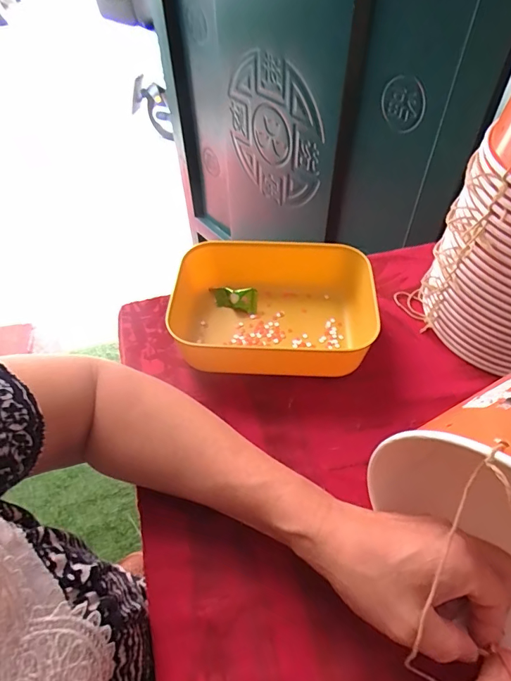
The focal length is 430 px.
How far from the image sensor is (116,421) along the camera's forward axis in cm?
31.1

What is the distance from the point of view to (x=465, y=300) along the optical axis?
39.7 cm

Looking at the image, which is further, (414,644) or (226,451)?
(226,451)

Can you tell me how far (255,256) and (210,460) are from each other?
24.0cm

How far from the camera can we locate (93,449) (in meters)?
0.319

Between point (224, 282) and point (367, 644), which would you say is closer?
point (367, 644)

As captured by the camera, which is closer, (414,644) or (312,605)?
(414,644)

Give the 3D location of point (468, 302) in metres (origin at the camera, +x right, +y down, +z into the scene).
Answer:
(0.197, -0.035, 0.397)

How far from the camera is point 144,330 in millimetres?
457

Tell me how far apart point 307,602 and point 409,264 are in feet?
1.258

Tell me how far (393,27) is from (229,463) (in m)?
0.553

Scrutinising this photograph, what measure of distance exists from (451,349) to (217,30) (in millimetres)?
738

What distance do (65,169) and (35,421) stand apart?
21.4 centimetres

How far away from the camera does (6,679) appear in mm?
187

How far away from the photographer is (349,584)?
248 millimetres

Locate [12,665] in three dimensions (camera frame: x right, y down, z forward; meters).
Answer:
(-0.109, 0.146, 0.192)

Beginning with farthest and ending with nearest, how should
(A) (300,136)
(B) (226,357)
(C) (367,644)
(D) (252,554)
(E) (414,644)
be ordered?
(A) (300,136) → (B) (226,357) → (D) (252,554) → (C) (367,644) → (E) (414,644)

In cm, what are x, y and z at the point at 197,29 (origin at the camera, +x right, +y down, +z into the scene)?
(-11.8, -63.4, 87.5)

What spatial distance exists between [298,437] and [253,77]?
676 mm

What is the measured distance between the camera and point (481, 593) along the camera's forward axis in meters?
0.243

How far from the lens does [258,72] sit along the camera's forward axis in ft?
2.457

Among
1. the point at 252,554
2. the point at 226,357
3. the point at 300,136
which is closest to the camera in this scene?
the point at 252,554

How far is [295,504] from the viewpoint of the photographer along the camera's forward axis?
0.273m
